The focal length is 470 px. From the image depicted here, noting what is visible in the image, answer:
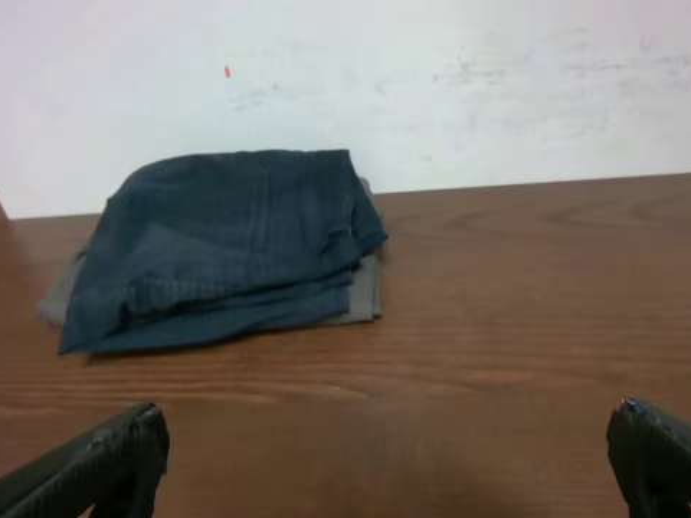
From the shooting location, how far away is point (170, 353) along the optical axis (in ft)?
1.282

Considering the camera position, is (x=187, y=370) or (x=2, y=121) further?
(x=2, y=121)

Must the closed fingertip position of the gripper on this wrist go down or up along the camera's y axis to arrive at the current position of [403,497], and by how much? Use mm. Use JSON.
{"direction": "down", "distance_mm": 98}

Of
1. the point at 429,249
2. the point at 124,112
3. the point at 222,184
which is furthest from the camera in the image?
the point at 124,112

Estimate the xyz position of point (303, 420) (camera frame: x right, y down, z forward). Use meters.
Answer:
(-0.028, 0.107, 0.313)

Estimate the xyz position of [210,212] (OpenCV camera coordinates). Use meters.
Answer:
(-0.131, -0.046, 0.475)

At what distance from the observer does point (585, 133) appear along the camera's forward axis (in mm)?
539

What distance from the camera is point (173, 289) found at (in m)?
0.380

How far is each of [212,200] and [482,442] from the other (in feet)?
1.149

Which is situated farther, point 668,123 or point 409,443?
point 668,123

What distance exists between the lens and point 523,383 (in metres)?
0.311

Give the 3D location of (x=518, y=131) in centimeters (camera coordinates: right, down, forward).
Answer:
(20.9, -15.4, 54.6)

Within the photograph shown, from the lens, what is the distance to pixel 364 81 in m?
0.533

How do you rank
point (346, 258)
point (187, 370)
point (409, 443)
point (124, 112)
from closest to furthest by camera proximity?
1. point (409, 443)
2. point (187, 370)
3. point (346, 258)
4. point (124, 112)

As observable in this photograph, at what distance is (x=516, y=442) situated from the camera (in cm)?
27.4

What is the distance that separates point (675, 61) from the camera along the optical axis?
0.488 metres

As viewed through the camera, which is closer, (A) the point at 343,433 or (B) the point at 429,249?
(A) the point at 343,433

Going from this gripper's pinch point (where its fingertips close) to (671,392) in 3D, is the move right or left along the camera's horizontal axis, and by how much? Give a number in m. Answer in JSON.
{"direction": "right", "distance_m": 0.206}

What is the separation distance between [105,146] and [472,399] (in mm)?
538

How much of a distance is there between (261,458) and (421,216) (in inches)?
13.25

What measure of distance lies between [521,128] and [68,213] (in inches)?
23.76

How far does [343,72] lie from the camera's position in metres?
0.530

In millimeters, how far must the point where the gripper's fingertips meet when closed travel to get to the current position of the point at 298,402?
245

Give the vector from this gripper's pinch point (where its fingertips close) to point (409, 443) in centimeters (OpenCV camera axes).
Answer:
(3.2, 8.0, 19.0)

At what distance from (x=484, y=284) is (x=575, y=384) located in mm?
132

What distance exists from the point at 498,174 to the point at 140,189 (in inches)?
16.15

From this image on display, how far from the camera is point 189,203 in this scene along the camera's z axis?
0.486 meters
